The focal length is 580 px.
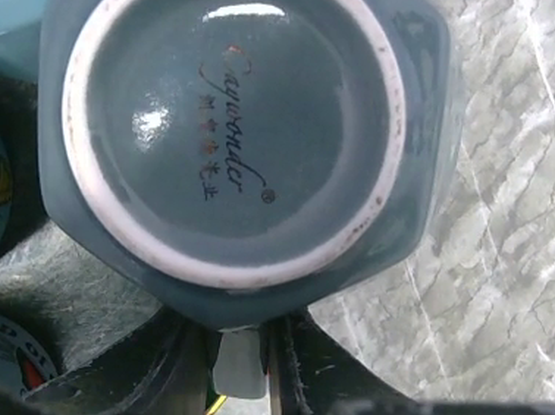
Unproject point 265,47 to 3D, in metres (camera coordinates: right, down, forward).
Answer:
(-0.002, -0.021, 0.078)

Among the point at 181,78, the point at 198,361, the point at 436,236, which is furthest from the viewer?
the point at 436,236

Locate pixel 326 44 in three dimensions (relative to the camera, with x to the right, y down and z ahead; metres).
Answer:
(0.007, -0.022, 0.077)

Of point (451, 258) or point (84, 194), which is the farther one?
point (451, 258)

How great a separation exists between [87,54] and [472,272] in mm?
185

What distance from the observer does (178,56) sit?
7.8 centimetres

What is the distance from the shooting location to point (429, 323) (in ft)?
0.735

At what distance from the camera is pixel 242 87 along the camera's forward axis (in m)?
0.078

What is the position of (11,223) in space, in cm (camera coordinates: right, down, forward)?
(-8.9, 0.5, 18.8)

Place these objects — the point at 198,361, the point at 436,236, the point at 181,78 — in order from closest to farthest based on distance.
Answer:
the point at 181,78 < the point at 198,361 < the point at 436,236

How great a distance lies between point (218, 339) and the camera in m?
0.121

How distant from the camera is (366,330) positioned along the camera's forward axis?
22.0 centimetres

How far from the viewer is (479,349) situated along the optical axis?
230mm

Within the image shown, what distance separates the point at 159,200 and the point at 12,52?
0.181 feet

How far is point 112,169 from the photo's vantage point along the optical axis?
3.14 inches

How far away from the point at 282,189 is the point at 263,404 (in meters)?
0.155

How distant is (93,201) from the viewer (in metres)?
0.079

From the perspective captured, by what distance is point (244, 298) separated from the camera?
0.275 ft

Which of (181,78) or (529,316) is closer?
(181,78)

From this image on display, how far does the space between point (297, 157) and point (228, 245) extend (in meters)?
0.016

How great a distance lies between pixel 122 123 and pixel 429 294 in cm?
17.0

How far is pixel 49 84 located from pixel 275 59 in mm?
32

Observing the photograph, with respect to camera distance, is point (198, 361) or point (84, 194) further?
point (198, 361)
